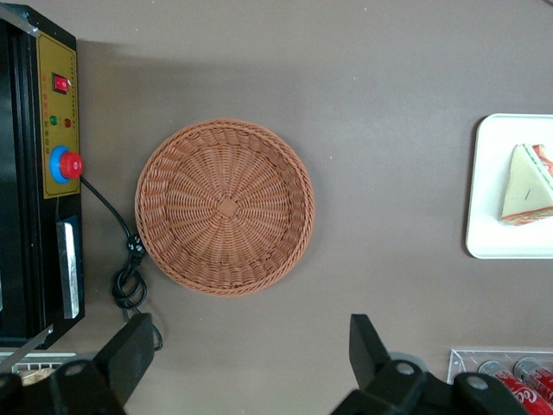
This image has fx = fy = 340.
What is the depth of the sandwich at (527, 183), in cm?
61.5
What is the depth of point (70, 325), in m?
0.556
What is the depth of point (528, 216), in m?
0.604
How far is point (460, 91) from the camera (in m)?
0.589
